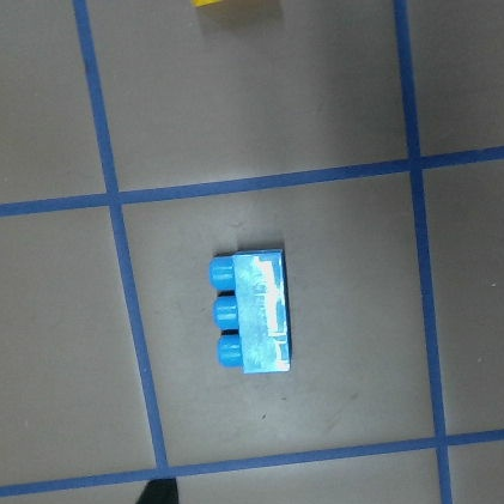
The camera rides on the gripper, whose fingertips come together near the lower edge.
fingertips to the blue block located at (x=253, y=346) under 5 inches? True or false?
False
